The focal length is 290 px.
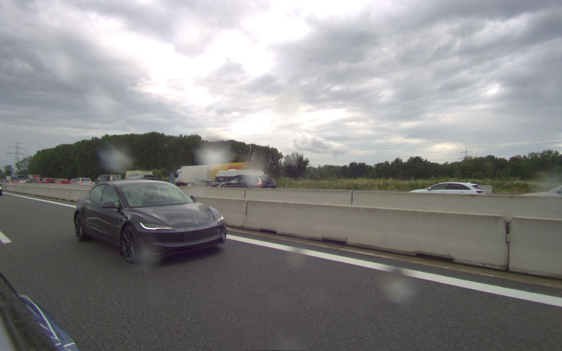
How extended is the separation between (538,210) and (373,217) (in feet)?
16.6

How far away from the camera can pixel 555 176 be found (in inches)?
1911

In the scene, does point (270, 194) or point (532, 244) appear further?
point (270, 194)

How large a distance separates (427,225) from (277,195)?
8716mm

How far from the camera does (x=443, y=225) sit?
5.15 metres

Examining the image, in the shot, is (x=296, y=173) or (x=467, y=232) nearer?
(x=467, y=232)

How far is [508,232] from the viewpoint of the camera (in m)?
4.53

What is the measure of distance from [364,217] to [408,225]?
884 mm

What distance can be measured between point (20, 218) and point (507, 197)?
1687cm

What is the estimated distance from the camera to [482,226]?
188 inches

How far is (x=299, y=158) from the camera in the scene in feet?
233

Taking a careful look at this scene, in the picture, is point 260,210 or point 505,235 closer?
point 505,235

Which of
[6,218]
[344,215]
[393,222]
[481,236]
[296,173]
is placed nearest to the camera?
[481,236]

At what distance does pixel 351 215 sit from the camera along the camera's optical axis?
628cm

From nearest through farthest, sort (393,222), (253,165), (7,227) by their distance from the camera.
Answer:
1. (393,222)
2. (7,227)
3. (253,165)

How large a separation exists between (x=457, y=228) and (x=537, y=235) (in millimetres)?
1030

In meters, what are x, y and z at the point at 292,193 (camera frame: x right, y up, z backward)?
(0.72, -0.83, -13.02)

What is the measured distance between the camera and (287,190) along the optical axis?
13238mm

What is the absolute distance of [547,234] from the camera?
4271 millimetres

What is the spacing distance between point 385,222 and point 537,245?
2.27m

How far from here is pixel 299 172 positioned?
6991 centimetres

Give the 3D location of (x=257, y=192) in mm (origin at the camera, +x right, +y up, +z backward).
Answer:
(-950, -888, -14452)

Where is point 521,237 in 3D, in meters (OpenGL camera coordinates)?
(3.72, -0.93, -4.44)
